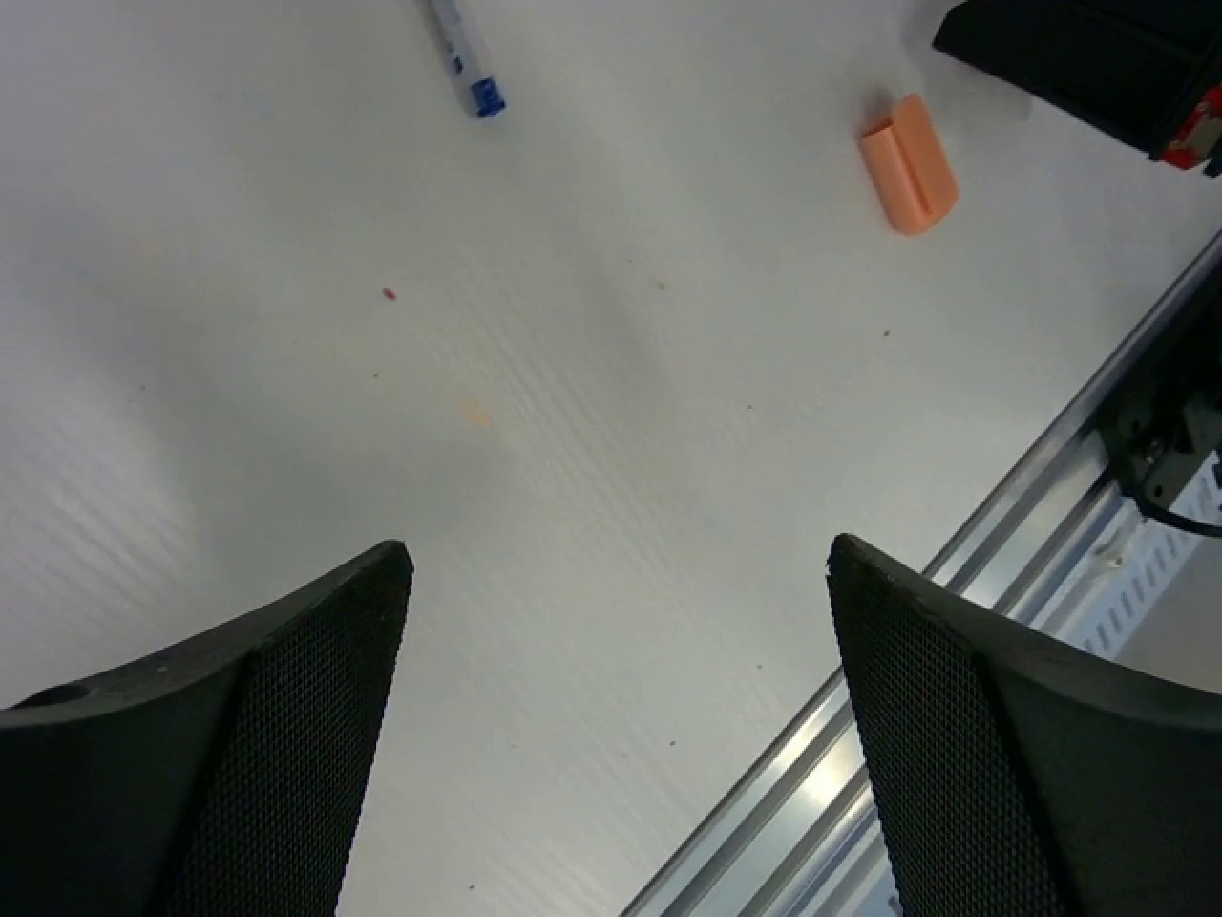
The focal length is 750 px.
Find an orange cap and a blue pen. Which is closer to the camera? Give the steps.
Orange cap: pixel (902, 148), depth ≈ 25.3 cm
Blue pen: pixel (464, 65), depth ≈ 19.5 cm
Depths: 19.5 < 25.3
Closer: blue pen
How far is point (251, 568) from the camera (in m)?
0.190
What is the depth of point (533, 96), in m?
0.208
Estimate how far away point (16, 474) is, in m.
0.166
